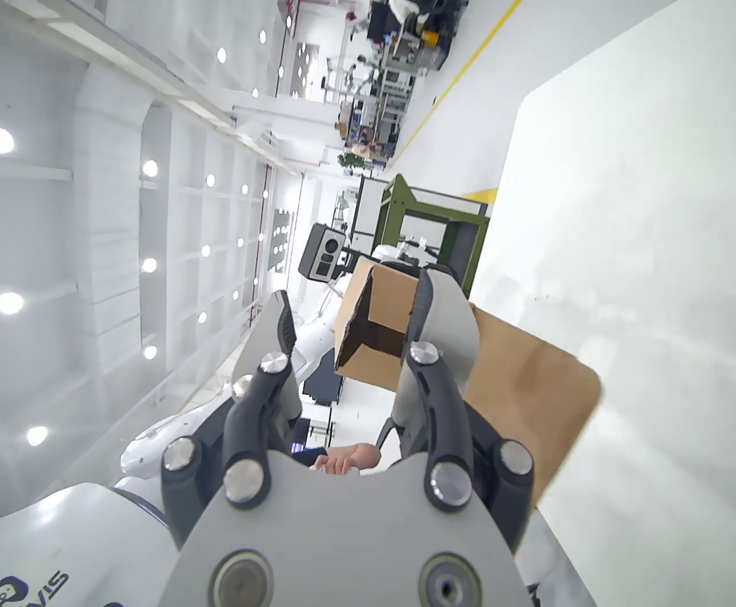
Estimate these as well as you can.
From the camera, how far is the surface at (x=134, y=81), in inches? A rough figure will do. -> 133 inches
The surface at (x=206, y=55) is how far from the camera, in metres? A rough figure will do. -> 4.15 metres
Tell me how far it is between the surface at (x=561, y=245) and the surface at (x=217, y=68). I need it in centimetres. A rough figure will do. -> 614 centimetres
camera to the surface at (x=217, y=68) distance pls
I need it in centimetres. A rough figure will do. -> 443 centimetres
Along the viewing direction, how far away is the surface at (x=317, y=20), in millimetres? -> 5123 millimetres
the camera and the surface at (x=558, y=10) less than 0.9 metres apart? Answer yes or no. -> No
